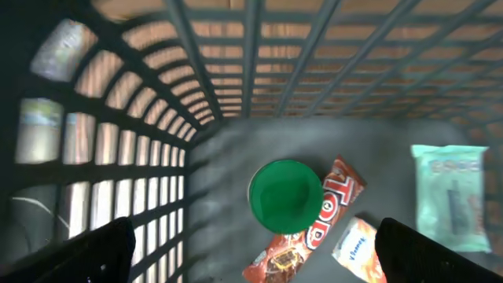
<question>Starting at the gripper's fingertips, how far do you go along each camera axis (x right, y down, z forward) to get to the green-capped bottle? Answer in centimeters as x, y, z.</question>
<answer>(2.9, 1.2, 12.4)</answer>
